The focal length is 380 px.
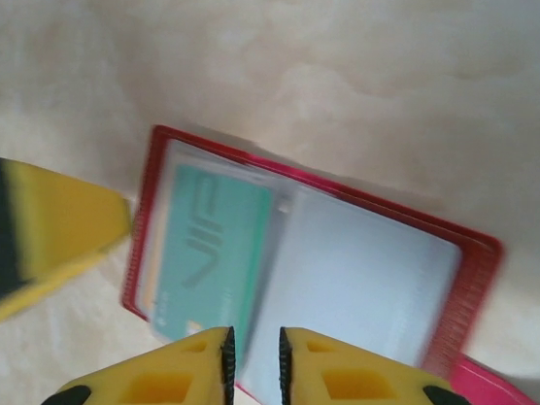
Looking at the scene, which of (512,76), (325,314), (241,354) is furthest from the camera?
(241,354)

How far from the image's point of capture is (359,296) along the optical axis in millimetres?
137

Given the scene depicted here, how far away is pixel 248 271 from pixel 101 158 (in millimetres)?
129

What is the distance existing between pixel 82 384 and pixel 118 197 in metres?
0.078

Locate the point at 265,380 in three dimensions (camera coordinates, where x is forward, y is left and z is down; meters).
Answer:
(0.168, 0.002, 0.078)

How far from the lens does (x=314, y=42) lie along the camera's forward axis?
0.503ft

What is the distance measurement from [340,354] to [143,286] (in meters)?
0.155

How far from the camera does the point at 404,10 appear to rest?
13.5 cm

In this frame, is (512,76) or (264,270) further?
(264,270)

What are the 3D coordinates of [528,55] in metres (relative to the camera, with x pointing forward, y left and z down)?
(0.117, -0.078, -0.044)

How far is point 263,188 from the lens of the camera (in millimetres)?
157

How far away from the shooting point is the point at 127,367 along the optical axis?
0.070 meters

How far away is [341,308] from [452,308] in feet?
0.120

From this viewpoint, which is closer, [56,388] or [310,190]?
[310,190]

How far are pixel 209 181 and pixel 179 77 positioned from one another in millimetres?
62

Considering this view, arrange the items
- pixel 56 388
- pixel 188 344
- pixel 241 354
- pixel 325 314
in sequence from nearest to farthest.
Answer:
pixel 188 344, pixel 325 314, pixel 241 354, pixel 56 388

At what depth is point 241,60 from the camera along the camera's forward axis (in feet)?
0.566

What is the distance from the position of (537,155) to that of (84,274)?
0.245 m

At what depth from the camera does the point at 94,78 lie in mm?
232

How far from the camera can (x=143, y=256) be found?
20.7 cm

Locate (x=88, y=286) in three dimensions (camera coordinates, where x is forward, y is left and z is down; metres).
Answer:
(0.241, 0.117, 0.054)

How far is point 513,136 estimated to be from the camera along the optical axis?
119mm

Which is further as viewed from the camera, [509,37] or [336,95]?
[336,95]
